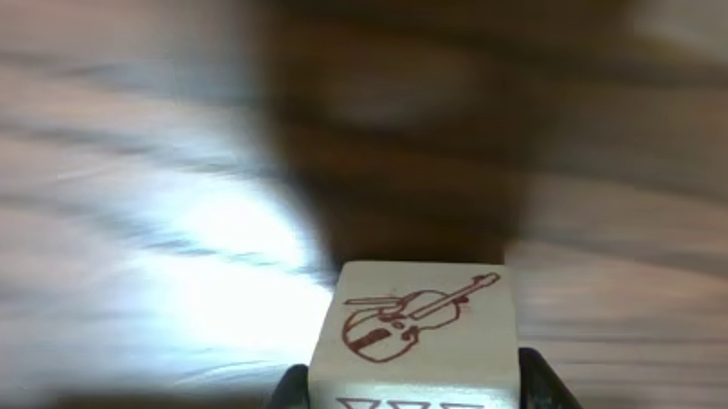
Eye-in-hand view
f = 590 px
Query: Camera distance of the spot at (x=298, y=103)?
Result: 9.9 centimeters
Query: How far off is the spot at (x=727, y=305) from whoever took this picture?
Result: 11.7 centimeters
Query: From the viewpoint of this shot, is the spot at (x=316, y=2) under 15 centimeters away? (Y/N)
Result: Y
